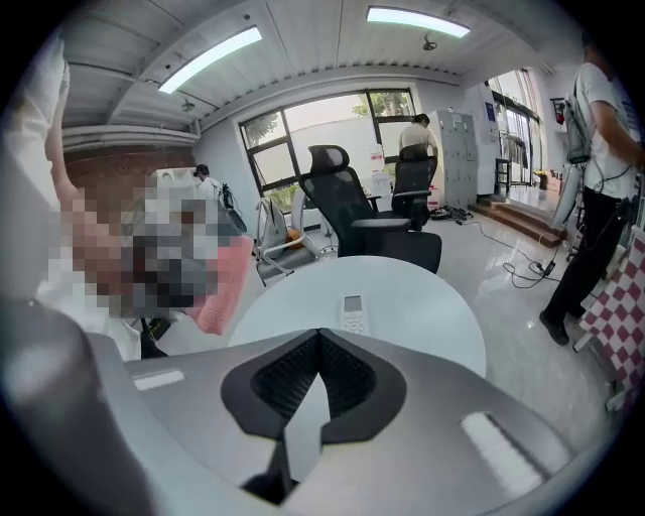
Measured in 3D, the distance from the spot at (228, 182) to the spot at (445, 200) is 4.20 metres.
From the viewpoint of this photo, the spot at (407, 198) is 0.90 metres away.
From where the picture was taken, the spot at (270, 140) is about 2.54 metres away.
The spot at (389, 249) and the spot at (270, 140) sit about 3.15 metres from each other.
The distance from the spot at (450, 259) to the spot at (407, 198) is 0.99 metres.
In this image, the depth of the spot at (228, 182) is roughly 2.65 metres.
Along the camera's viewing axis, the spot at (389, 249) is 0.85 metres out.
